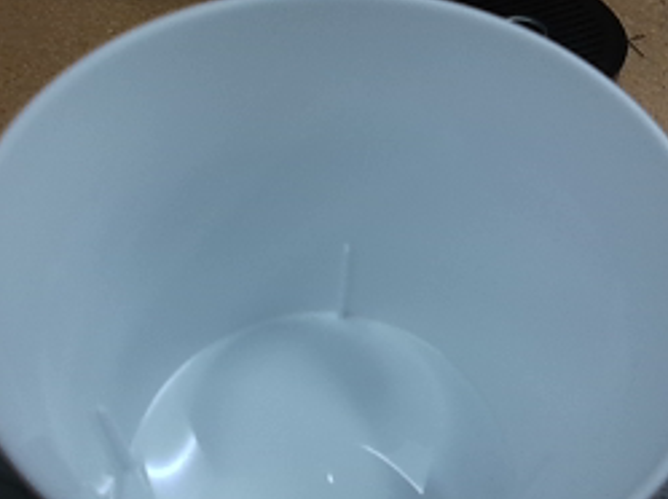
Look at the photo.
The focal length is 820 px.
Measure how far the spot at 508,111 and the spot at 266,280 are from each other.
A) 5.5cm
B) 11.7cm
A

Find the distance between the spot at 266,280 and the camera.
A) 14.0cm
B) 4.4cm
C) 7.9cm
A

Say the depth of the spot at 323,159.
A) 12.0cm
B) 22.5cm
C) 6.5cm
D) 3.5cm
A

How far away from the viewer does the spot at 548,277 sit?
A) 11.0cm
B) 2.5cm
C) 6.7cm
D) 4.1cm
A

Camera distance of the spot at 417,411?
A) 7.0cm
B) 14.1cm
B

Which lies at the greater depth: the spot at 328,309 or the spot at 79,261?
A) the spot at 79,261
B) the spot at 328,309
B

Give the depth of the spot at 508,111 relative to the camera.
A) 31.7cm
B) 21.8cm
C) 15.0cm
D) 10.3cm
D

